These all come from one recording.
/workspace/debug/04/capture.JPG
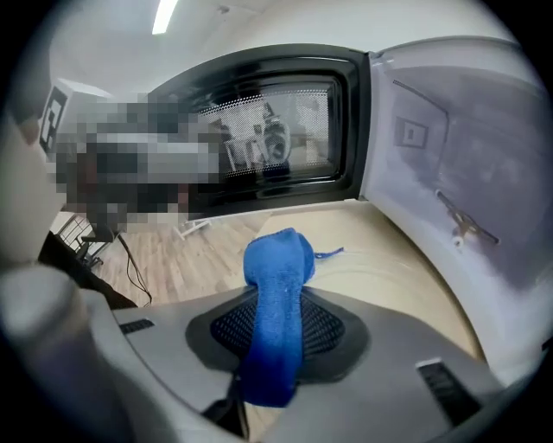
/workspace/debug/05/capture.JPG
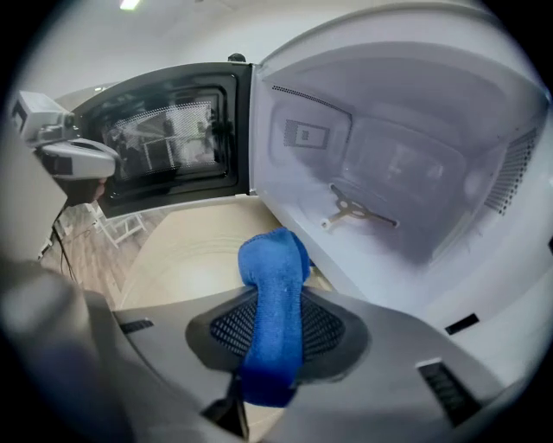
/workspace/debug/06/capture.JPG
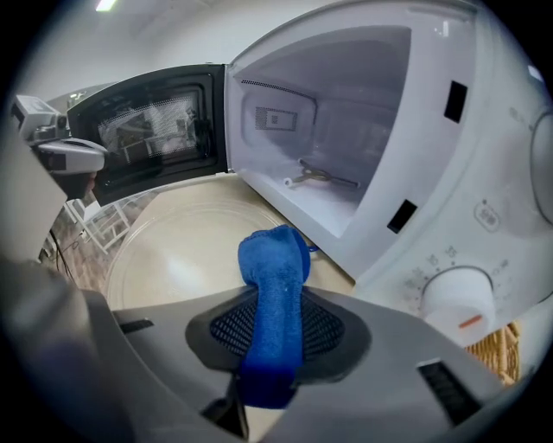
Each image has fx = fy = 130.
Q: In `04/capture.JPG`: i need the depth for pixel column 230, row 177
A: 8.1 inches
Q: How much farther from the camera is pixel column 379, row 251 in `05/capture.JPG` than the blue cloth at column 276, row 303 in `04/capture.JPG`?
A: 2.6 inches
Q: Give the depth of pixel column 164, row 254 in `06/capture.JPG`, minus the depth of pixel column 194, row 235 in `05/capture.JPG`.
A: -2.2 inches
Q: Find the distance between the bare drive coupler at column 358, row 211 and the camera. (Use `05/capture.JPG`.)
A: 8.3 inches
